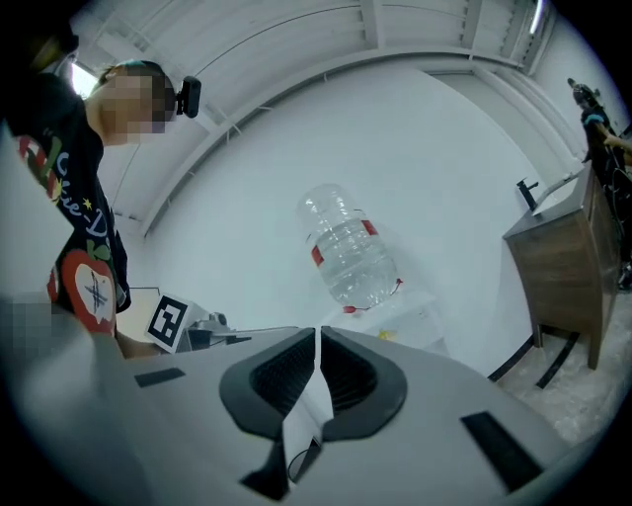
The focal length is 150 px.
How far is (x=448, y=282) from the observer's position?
1.223 ft

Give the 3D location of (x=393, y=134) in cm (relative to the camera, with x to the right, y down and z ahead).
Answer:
(33.8, -51.3, 51.1)

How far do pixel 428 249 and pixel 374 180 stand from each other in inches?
12.12

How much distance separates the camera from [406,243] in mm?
433

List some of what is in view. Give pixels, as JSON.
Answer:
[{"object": "bottle", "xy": [348, 248]}]

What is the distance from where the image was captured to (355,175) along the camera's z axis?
0.533 meters

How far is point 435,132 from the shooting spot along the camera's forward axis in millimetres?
449

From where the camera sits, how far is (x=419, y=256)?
41.4 cm

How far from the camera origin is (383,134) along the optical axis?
1.723 feet

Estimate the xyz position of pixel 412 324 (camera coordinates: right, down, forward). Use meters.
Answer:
(0.237, 0.179, 0.310)

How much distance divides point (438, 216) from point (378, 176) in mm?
259

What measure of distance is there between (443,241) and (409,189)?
0.706 feet

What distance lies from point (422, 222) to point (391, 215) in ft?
0.346

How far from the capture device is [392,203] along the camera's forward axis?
46.9 cm

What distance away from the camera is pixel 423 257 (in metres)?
0.409
